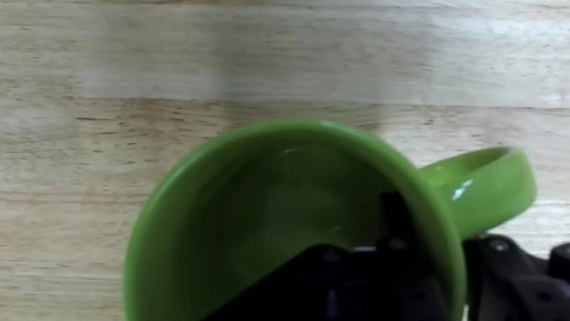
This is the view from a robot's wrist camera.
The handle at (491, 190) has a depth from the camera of 0.148 m.
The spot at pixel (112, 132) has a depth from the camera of 0.283 m.
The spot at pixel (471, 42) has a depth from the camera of 0.241 m.
